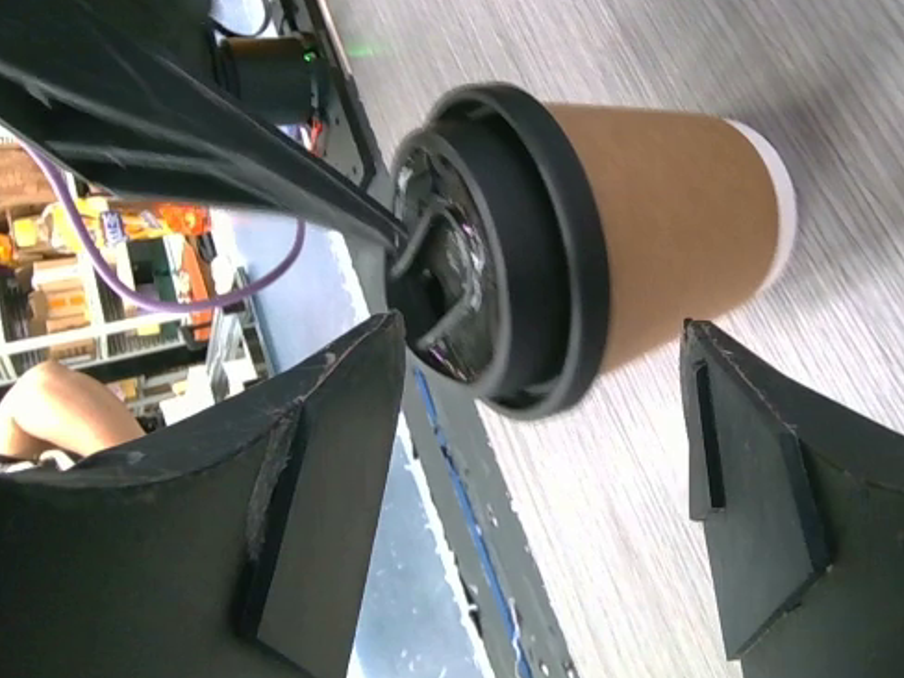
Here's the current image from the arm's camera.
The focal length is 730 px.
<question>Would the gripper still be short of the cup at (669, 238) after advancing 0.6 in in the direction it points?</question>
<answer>yes</answer>
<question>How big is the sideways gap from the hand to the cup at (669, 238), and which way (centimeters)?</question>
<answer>3.2 to the right</answer>
